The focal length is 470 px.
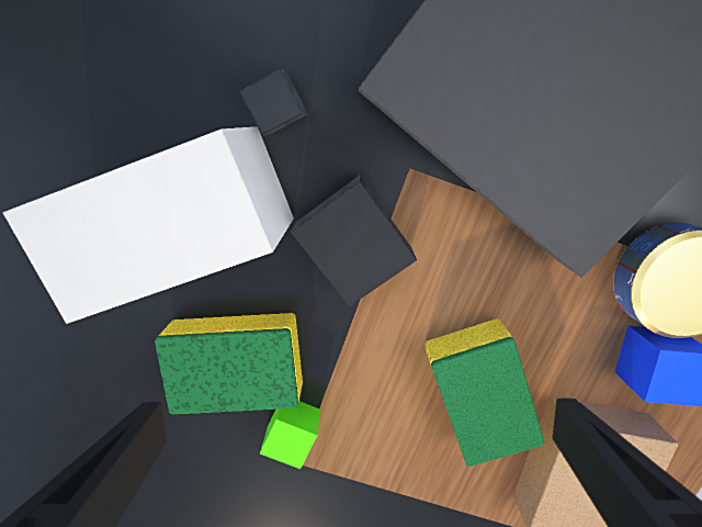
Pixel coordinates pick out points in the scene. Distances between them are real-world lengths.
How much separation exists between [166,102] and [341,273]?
7.09 inches

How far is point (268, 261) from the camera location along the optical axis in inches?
15.04

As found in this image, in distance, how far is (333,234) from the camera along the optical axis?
0.337 m

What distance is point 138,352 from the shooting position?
407 mm

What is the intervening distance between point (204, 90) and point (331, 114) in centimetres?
9.4

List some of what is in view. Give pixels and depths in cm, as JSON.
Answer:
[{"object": "cube", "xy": [273, 102], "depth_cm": 31.6}, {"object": "sponge", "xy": [230, 363], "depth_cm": 36.8}, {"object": "box", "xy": [155, 222], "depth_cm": 27.1}, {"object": "block", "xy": [353, 242], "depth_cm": 33.8}, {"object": "can", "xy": [663, 280], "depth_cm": 34.7}]

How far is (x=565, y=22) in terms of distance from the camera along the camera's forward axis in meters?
0.290

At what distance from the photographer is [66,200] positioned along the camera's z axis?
26.8 cm

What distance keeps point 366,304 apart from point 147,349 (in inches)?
7.58

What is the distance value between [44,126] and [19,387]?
0.230 m

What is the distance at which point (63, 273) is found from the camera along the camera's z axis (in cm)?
28.1

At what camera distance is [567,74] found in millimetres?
298

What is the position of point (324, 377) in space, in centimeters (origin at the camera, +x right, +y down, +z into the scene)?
(-2.3, 9.9, 41.2)

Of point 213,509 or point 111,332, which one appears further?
point 213,509

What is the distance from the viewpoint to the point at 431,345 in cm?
38.9

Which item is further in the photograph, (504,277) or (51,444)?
(51,444)

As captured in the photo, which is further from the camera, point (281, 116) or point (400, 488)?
point (400, 488)

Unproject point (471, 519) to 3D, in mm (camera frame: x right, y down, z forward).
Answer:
(116, 247, 456)
